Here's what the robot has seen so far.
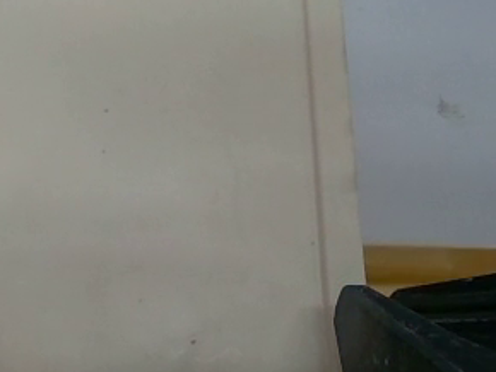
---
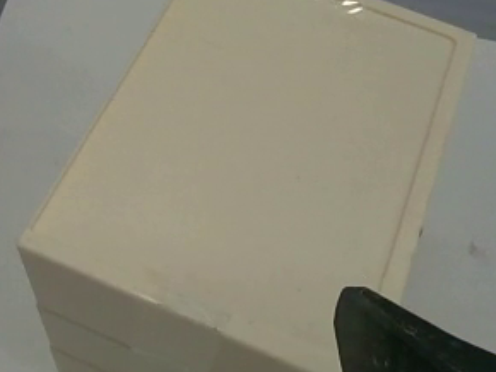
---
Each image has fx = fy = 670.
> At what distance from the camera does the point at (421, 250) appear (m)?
0.586 meters.
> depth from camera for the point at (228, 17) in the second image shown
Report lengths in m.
0.365 meters.
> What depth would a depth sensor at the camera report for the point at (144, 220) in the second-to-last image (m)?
0.162 meters.
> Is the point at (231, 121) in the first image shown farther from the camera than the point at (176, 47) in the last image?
Nope.
